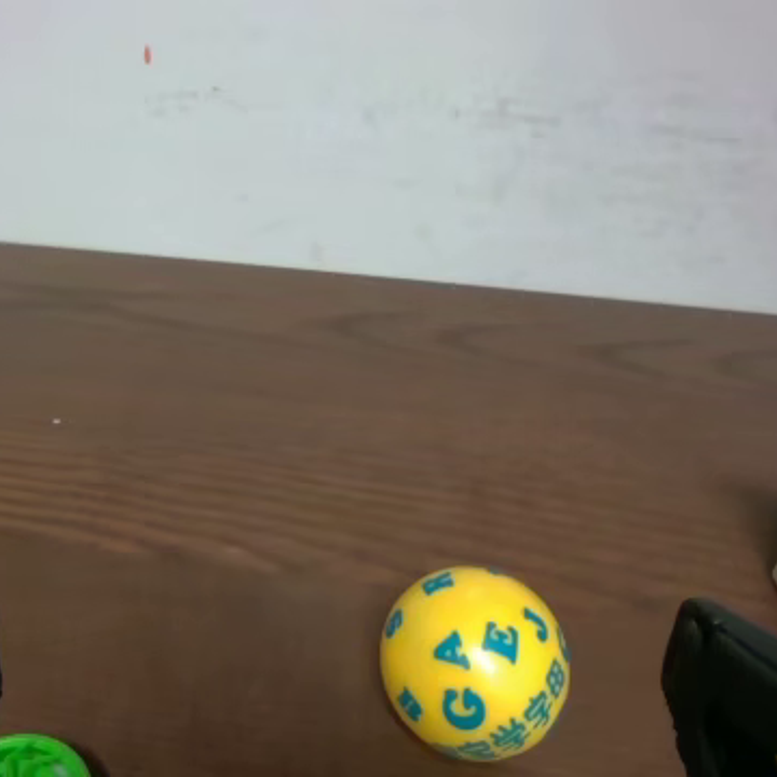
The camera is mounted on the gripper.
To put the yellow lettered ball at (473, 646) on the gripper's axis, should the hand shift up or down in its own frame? down
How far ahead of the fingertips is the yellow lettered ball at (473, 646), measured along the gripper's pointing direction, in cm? 9.4
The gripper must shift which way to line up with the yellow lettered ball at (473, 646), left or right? right
